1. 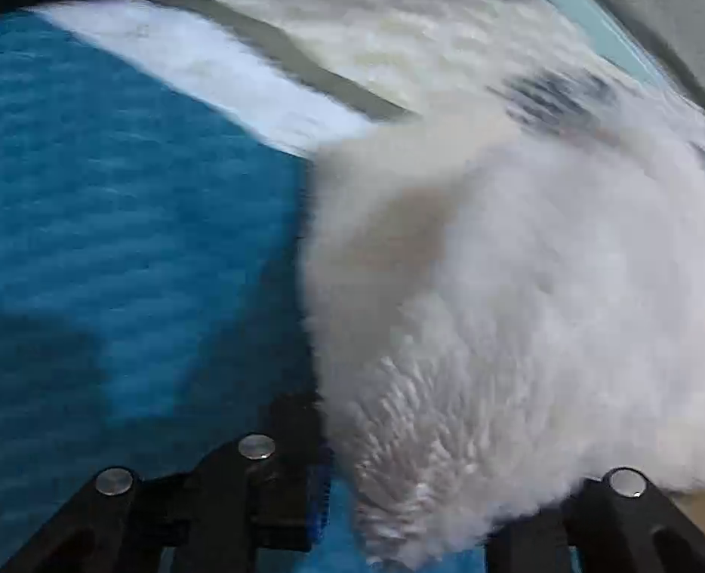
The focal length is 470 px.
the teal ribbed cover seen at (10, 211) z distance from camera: 11.9 cm
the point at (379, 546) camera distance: 7.6 cm
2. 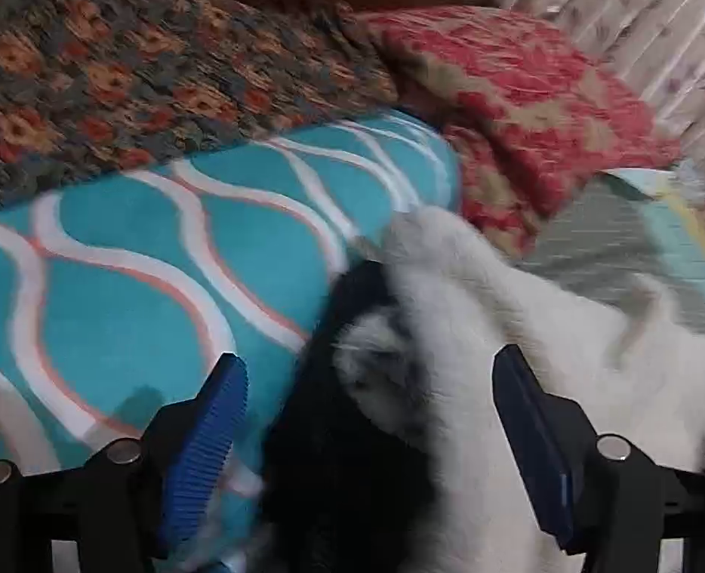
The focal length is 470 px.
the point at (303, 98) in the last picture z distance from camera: 38.4 cm
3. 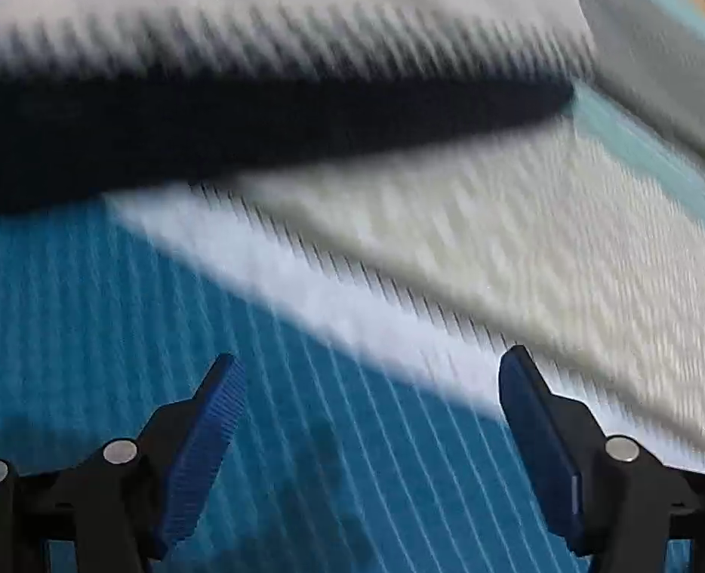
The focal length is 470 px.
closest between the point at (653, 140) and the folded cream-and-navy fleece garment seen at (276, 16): The folded cream-and-navy fleece garment seen at (276, 16)
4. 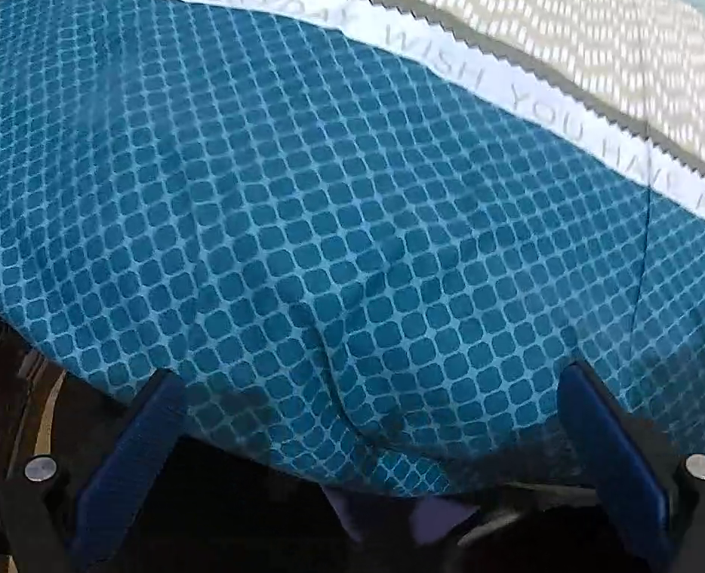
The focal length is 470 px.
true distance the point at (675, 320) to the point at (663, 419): 5.5 cm
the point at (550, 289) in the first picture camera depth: 8.6 cm
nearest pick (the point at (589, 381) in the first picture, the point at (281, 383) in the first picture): The point at (589, 381) in the first picture
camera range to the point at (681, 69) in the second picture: 84.1 cm
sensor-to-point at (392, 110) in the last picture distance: 22.4 cm
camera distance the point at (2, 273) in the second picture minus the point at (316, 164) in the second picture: -15.7 cm
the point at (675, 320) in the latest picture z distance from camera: 21.0 cm
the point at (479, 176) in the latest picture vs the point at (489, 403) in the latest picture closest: The point at (489, 403) in the latest picture
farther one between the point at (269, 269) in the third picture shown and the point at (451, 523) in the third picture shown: The point at (269, 269) in the third picture shown
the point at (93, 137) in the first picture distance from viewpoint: 13.9 cm
